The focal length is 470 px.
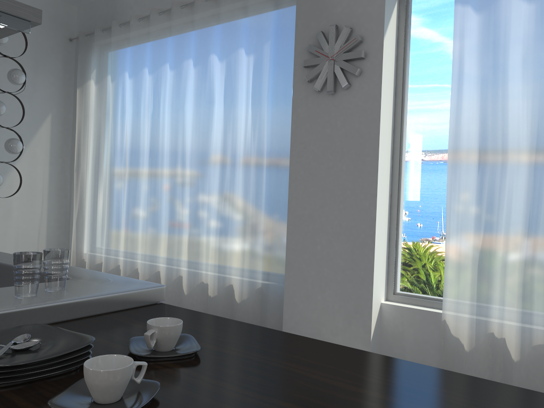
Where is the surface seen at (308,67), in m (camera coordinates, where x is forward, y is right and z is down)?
(3.65, 0.29, -1.06)

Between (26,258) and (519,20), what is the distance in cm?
297

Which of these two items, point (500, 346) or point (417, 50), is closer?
point (500, 346)

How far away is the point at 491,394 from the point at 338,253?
259 centimetres

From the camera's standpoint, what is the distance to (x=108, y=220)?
517 cm

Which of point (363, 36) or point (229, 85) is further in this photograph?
point (229, 85)

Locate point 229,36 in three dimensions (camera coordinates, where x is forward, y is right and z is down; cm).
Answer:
(422, -38, -150)

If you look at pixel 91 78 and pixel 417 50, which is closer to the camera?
pixel 417 50

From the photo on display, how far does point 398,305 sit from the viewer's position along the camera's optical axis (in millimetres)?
3360

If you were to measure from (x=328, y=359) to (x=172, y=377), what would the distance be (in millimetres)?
342

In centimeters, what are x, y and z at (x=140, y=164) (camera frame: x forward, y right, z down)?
(497, -139, -41)

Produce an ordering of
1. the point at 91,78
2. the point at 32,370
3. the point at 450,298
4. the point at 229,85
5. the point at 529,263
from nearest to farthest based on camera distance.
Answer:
1. the point at 32,370
2. the point at 529,263
3. the point at 450,298
4. the point at 229,85
5. the point at 91,78

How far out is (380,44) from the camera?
331 centimetres

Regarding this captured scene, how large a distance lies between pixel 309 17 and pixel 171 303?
2898 millimetres

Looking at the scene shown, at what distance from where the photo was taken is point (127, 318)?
4.31 ft

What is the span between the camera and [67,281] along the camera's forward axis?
153cm

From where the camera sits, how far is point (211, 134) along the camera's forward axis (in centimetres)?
439

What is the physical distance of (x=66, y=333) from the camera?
100 cm

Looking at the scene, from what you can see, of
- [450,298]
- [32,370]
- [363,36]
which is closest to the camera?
[32,370]

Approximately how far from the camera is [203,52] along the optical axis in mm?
4412

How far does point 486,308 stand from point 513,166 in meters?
0.90

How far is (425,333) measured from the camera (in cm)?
323

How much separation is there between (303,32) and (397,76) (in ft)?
2.67
